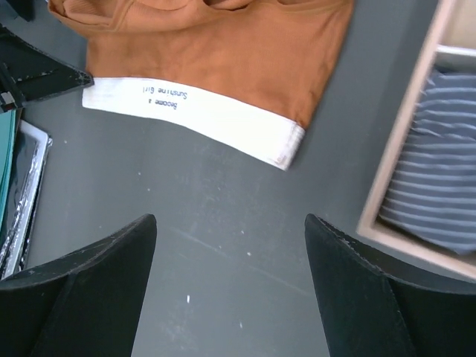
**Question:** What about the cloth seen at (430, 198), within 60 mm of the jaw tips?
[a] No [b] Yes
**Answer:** a

